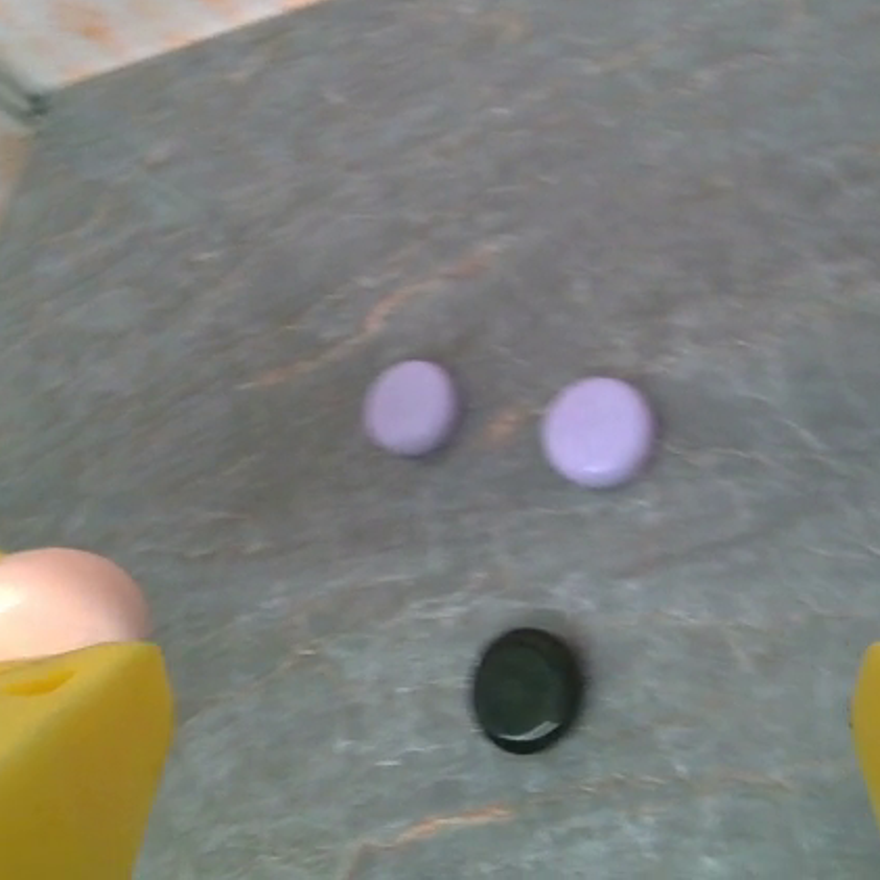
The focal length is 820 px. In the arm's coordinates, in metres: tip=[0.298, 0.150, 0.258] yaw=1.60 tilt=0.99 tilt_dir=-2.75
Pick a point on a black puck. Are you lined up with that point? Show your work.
Black puck: at (525, 688)
Spot straight below the gripper: (832, 733)
Offset right in the image ~ -0.112 m
Offset up in the image ~ 0.017 m
Image right, in the arm's axes = (cos(yaw), sin(yaw)) = (cos(1.60), sin(1.60)) = (-0.029, 1.000)
Image up, in the arm's axes = (-sin(yaw), cos(yaw)) = (-1.000, -0.029)
Move = offset right * image right + offset up * image up = -0.112 * (-0.029, 1.000) + 0.017 * (-1.000, -0.029) = (-0.014, -0.112) m
Target = tip + move = (0.298, 0.150) + (-0.014, -0.112) = (0.284, 0.038) m
Distance to move = sqrt((-0.014)**2 + (-0.112)**2) = 0.113 m
Lined up (within 0.02 m)? 0.113 >= 0.02, so no
